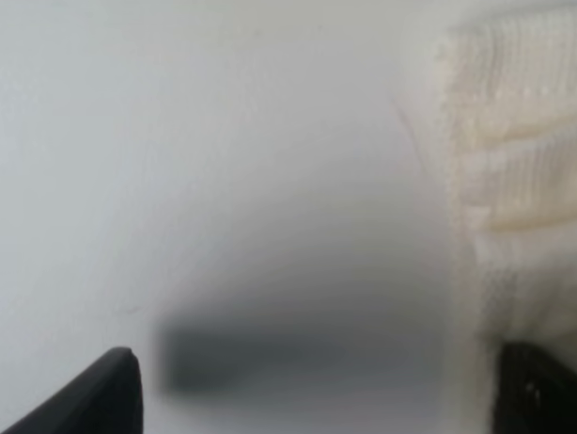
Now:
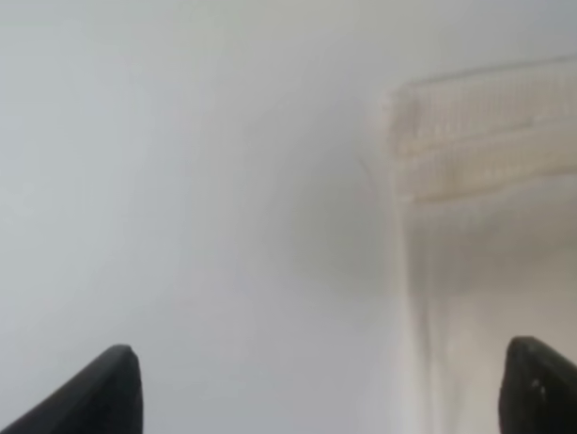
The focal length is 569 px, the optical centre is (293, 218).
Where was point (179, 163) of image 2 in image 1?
[98, 82]
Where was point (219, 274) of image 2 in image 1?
[160, 268]
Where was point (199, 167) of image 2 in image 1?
[132, 91]
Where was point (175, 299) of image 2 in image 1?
[91, 301]
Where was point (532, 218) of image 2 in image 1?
out of view
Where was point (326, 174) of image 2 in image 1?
[339, 120]
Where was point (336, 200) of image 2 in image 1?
[352, 163]
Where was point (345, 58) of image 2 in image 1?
out of view
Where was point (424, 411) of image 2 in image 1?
out of view
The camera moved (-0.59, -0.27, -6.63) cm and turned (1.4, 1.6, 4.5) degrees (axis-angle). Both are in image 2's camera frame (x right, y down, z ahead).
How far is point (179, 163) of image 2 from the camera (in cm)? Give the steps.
Same point in image 1: (98, 82)
Lens distortion: small
With the camera's turn undone = (98, 82) rotated by (-1.4, -1.6, -4.5) degrees = (72, 112)
Shift in x = 72 - 179 = -107 px
Pixels from centre = 72 - 293 = -221 px
Depth = (focal length · move right - pixels from centre · move ahead) / shift = (569 · (-0.59) - (-221) · (-6.63)) / (-107) = (-335.71 - 1465.23) / (-107) = -1800.94 / (-107) = 16.8 cm
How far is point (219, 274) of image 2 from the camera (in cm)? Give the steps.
Same point in image 1: (160, 268)
Lens distortion: small
With the camera's turn undone = (160, 268) rotated by (-1.4, -1.6, -4.5) degrees = (148, 293)
Shift in x = 148 - 219 = -71 px
Pixels from centre = 148 - 293 = -145 px
Depth = (focal length · move right - pixels from centre · move ahead) / shift = (569 · (-0.59) - (-145) · (-6.63)) / (-71) = (-335.71 - 961.35) / (-71) = -1297.06 / (-71) = 18.3 cm
